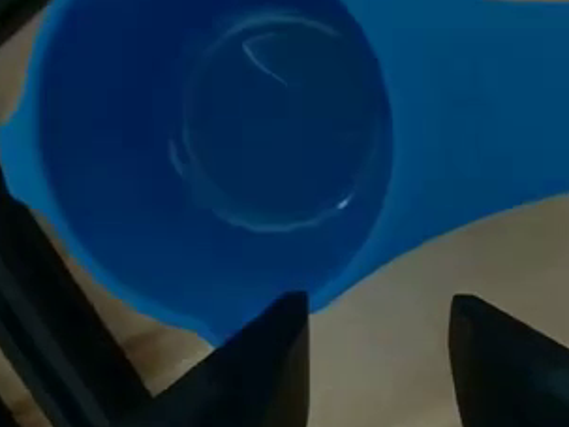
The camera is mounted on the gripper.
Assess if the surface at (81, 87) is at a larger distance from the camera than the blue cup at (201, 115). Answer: no
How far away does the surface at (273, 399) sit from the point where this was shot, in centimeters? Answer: approximately 6.7 cm
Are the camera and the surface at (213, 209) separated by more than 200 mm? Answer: no
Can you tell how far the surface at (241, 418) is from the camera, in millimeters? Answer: approximately 62 mm
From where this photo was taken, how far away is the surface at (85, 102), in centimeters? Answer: approximately 13.4 cm
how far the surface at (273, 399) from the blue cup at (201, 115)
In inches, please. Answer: approximately 4.3 in
